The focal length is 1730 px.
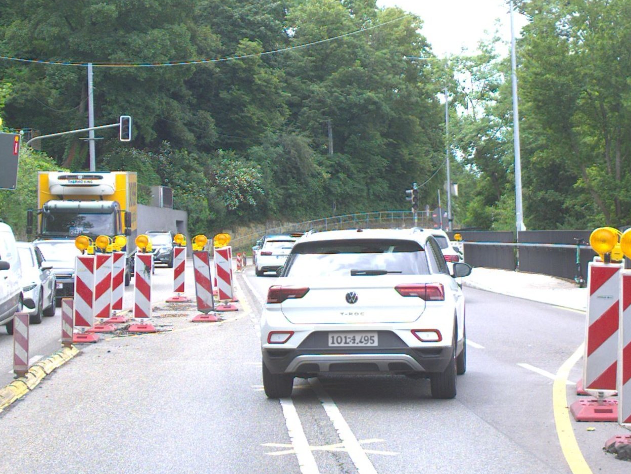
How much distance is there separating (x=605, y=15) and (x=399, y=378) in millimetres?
32883

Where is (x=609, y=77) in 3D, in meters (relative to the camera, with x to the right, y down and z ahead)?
(7.53, -4.07, 44.66)

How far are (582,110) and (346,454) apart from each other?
34.3 metres

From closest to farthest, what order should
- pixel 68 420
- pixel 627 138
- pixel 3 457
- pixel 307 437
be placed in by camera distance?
pixel 3 457
pixel 307 437
pixel 68 420
pixel 627 138

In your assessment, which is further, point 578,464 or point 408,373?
point 408,373

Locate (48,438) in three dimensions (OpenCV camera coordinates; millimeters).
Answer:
(-2025, 1520, 13060)

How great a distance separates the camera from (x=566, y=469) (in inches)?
449

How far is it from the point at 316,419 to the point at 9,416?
259cm

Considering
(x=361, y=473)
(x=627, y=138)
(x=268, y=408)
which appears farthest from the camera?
(x=627, y=138)

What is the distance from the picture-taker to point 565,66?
45.6 meters

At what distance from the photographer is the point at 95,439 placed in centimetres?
1301

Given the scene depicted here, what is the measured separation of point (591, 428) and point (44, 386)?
5681 millimetres

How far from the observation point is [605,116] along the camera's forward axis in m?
45.8

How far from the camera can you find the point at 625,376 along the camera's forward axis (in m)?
13.8

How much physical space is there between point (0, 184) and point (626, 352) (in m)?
36.2

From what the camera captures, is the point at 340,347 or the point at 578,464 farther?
the point at 340,347

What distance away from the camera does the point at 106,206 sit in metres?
48.5

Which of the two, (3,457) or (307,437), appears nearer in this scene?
(3,457)

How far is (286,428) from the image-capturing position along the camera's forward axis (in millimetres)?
13689

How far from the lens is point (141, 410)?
15.3 metres

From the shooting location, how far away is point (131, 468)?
11.4m

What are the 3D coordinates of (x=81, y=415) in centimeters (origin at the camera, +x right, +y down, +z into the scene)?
(-201, 152, 1480)

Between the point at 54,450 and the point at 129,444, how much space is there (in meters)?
0.66
